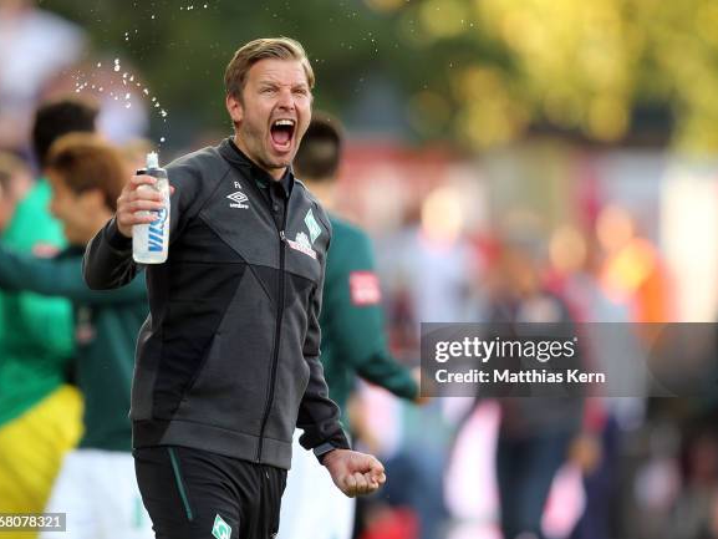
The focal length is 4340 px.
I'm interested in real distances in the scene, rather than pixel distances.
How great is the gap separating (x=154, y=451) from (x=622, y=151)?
145ft

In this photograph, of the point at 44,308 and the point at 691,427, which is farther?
the point at 691,427

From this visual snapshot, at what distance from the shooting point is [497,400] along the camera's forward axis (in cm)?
2453

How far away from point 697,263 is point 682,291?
7.86m

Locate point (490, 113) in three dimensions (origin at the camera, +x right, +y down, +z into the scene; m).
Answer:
(1.33, -1.57, 43.63)

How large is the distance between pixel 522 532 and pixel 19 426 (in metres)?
7.96

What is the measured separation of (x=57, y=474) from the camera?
1751 cm

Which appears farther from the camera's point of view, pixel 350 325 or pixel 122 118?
pixel 122 118

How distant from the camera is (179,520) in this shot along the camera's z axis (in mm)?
12484

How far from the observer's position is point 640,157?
189 ft

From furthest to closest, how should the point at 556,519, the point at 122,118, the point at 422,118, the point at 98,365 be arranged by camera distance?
the point at 422,118
the point at 556,519
the point at 122,118
the point at 98,365

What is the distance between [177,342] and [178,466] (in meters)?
0.36

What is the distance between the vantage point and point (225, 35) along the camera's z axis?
2395cm

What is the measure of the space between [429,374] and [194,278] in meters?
6.10

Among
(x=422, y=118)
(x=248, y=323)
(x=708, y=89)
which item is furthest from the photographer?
(x=422, y=118)

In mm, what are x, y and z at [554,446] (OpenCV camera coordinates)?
(1139, 1030, 25267)

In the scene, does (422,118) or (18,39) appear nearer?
(18,39)

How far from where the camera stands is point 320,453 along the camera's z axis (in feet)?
44.0

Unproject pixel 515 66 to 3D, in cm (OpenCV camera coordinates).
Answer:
(146, -188, 4028)

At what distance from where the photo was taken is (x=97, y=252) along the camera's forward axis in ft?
39.9

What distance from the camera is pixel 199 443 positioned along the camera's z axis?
12.5m

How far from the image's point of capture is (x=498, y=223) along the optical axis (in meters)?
47.3

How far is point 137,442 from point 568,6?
26452 mm
